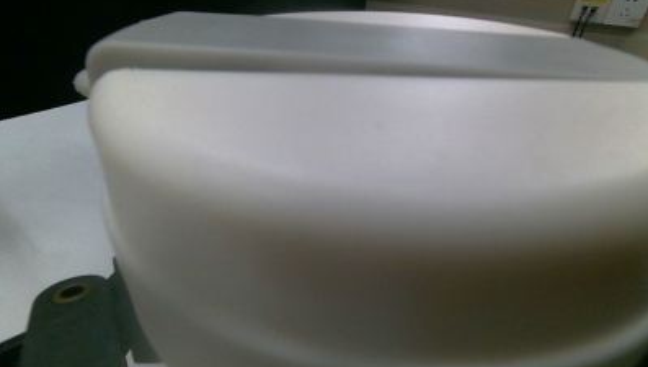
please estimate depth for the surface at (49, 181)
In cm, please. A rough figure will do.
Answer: Around 26 centimeters.
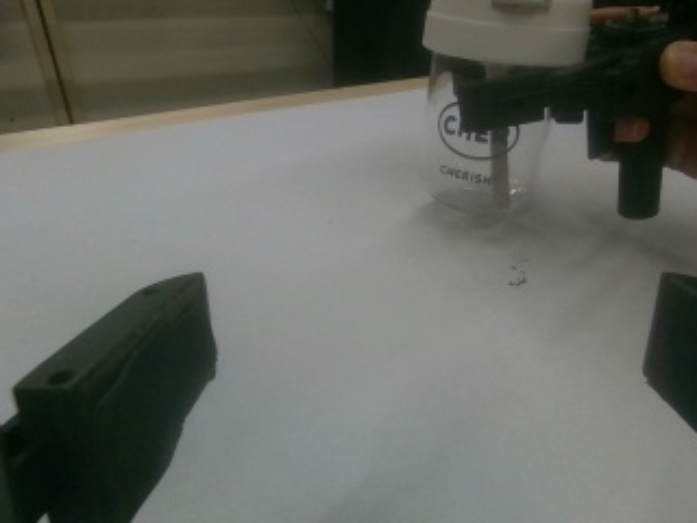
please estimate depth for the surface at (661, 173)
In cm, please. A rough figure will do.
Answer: Around 26 centimeters.
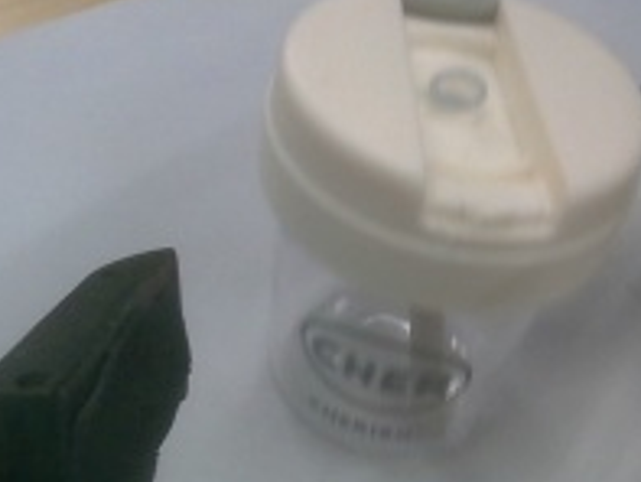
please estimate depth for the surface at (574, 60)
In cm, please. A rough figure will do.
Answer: Around 16 centimeters.
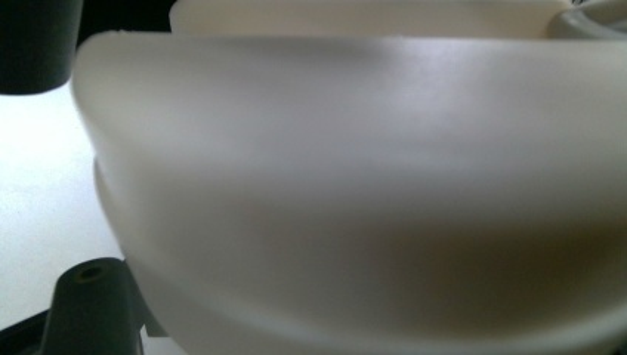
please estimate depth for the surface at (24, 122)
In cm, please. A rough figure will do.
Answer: Around 26 centimeters.
